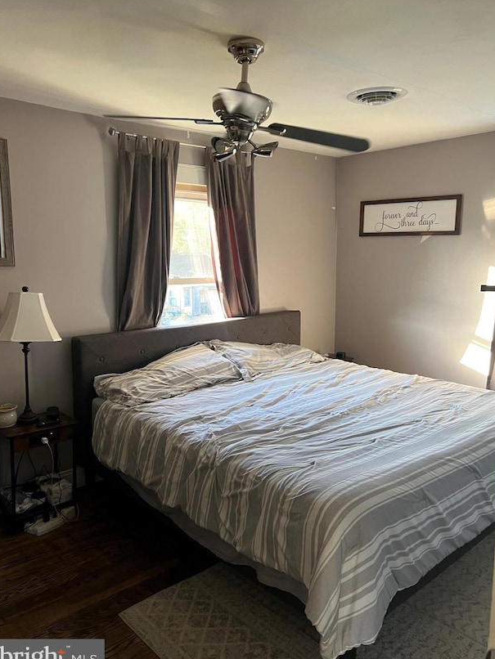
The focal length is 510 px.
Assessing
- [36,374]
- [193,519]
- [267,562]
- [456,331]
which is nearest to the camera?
[267,562]

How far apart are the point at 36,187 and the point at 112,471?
1.88m

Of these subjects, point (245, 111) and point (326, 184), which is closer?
point (245, 111)

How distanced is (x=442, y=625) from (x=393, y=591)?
1.73ft

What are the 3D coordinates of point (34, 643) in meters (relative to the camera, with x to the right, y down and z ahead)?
(-0.88, 1.31, 2.13)

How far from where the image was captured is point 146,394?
3.26 metres

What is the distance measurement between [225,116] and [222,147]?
293mm

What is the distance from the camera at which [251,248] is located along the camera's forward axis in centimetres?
440

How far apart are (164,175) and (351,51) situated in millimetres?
1767

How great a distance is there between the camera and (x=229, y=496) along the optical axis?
229cm

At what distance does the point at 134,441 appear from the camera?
2935 mm

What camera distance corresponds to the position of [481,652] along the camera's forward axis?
2.06 m

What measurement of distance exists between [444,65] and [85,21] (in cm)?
173

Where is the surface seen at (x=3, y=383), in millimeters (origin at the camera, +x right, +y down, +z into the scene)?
(-1548, 345, 3250)

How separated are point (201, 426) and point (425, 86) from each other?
7.59ft

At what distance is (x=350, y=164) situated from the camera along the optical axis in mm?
5092

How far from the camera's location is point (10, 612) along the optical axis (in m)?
2.33

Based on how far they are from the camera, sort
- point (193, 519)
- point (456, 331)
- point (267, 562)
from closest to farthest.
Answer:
1. point (267, 562)
2. point (193, 519)
3. point (456, 331)

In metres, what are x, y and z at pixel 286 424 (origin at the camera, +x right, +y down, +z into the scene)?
(0.22, 0.52, 2.80)

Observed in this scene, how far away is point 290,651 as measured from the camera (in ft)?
6.84

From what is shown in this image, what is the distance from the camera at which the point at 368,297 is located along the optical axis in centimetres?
511

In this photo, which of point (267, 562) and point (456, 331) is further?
point (456, 331)

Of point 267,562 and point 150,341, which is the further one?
point 150,341
